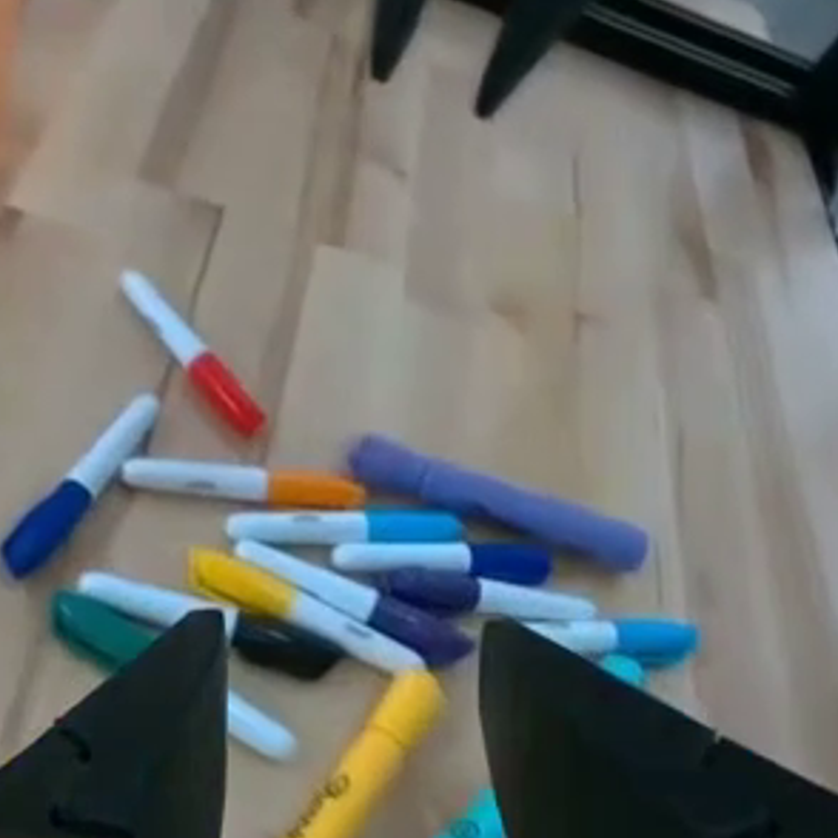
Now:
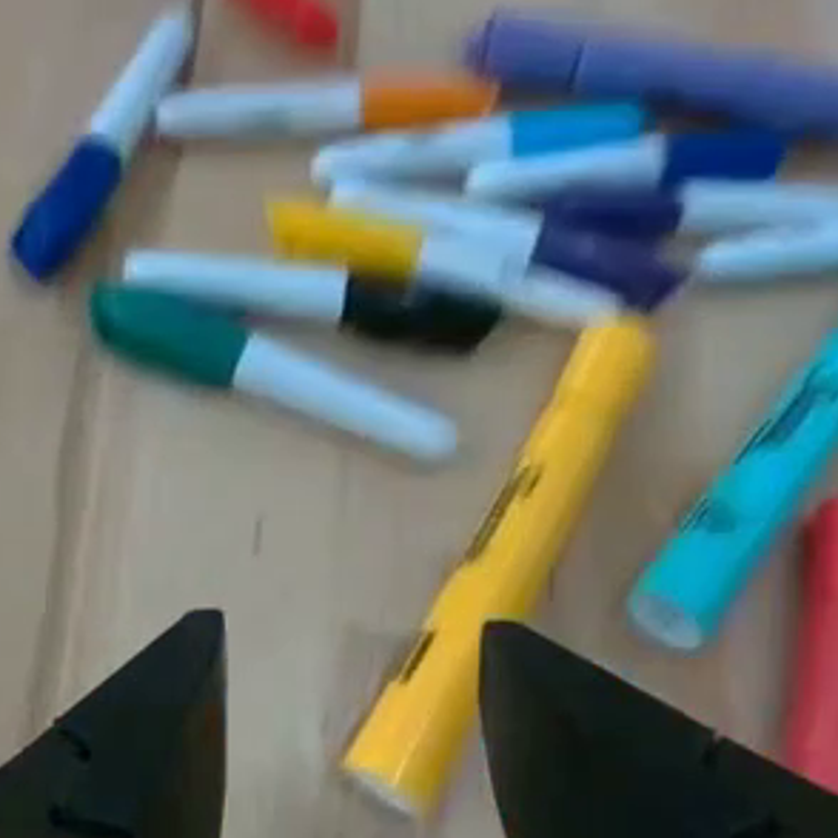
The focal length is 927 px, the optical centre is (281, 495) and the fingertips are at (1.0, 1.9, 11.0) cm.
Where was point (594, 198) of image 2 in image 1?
[419, 582]
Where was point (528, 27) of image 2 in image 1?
[390, 450]
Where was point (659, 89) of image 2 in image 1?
[474, 506]
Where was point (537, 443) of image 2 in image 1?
[351, 757]
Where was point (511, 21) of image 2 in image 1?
[379, 444]
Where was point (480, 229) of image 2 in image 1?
[337, 591]
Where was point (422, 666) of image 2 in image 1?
out of view
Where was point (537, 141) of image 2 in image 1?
[385, 533]
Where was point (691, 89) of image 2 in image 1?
[495, 510]
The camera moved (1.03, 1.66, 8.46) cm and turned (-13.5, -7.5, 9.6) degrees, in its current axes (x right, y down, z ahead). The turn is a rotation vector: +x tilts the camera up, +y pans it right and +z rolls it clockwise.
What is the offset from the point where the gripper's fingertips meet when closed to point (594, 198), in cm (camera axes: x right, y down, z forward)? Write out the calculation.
Same point in image 1: (419, 582)
Lens distortion: small
With the camera's turn undone = (419, 582) rotated by (13.5, 7.5, -9.6) degrees = (543, 327)
Parallax in y = 327 - 198 = 129 px
Pixels from centre = 327 - 495 = -168 px
Depth = (focal length * move down - pixels from centre * move ahead) / parallax = (927 * 1.66 - (-168) * 8.46) / 129 = (1538.82 - (-1421.28)) / 129 = 2960.1 / 129 = 22.9 cm
Right of the camera = (x - centre x) * depth / focal length = (594 - 281) * 22.9 / 927 = 7.7 cm
Down from the camera = (y - centre y) * depth / focal length = (198 - 495) * 22.9 / 927 = -7.3 cm
Offset = (right, down, depth) - fingertips = (7.7, -7.3, 22.9) - (1.0, 1.9, 11.0) = (6.7, -9.2, 11.9) cm
Is that point where the fingertips would close? no
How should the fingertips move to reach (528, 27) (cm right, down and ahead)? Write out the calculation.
Same point in image 1: (390, 450)
Lens distortion: small
With the camera's turn undone = (390, 450) rotated by (13.5, 7.5, -9.6) degrees = (494, 191)
Parallax in y = 191 - 27 = 164 px
Pixels from centre = 191 - 495 = -304 px
Depth = (focal length * move down - pixels from centre * move ahead) / parallax = (927 * 1.66 - (-304) * 8.46) / 164 = (1538.82 - (-2571.84)) / 164 = 4110.66 / 164 = 25.1 cm
Right of the camera ~ 6.8 cm
Down from the camera ~ -12.8 cm
Offset = (right, down, depth) - fingertips = (6.8, -12.8, 25.1) - (1.0, 1.9, 11.0) = (5.8, -14.7, 14.1) cm
Is that point where the fingertips would close? no
